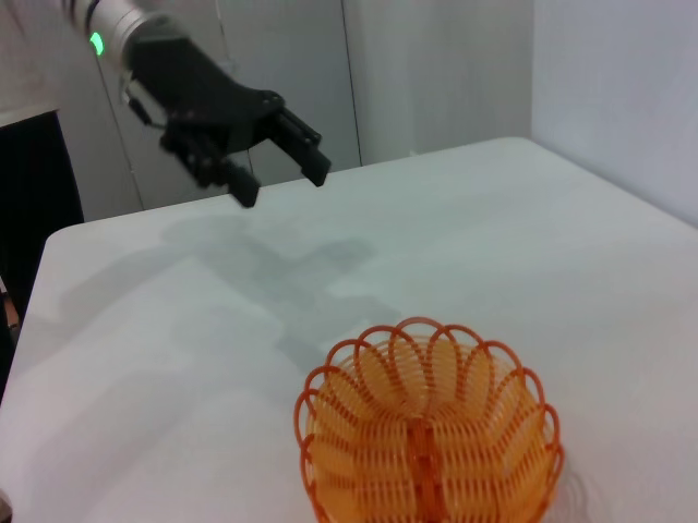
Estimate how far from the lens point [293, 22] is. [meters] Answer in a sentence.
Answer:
The camera sees point [293, 22] at a depth of 1.795 meters.
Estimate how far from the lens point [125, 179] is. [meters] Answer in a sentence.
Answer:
The camera sees point [125, 179] at a depth of 1.878 meters.
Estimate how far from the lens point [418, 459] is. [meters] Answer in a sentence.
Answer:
The camera sees point [418, 459] at a depth of 0.364 meters.
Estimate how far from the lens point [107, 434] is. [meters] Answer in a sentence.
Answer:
The camera sees point [107, 434] at a depth of 0.454 meters.
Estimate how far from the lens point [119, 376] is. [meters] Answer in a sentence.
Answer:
The camera sees point [119, 376] at a depth of 0.509 meters.
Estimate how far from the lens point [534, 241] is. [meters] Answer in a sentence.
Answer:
The camera sees point [534, 241] at a depth of 0.635 meters.
